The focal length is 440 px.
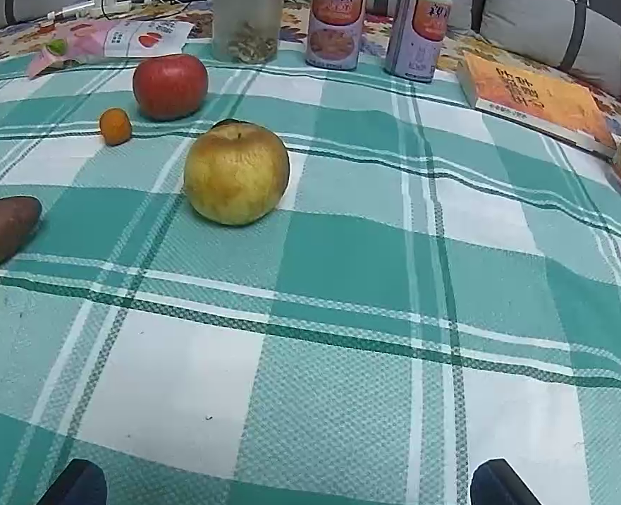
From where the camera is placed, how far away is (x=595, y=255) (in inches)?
11.82

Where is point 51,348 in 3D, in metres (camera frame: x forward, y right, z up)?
(0.192, -0.134, -0.044)

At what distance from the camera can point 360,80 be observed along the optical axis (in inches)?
18.96

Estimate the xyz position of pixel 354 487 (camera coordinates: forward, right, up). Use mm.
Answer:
(161, 20, -96)

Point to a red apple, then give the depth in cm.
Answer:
(170,86), 34.2 cm

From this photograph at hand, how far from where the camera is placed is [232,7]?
1.494 feet

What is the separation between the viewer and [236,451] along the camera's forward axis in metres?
0.168

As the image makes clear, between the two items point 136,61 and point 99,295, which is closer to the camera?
point 99,295

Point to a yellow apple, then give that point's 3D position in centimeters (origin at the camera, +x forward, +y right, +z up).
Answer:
(235, 174), at (24.1, -4.2, 4.5)

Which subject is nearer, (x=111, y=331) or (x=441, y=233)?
(x=111, y=331)

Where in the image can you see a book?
(536, 99)

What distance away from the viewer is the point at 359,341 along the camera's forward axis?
0.710ft

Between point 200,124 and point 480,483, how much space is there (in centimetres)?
34.7

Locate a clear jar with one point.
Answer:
(248, 15)

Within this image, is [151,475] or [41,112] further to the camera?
[41,112]

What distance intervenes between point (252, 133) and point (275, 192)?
4.0 centimetres

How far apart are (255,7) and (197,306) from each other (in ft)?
1.303

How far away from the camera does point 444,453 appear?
0.575ft

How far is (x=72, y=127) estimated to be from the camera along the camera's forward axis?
1.185ft

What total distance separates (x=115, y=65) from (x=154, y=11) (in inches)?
27.73

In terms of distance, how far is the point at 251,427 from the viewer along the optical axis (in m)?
0.177
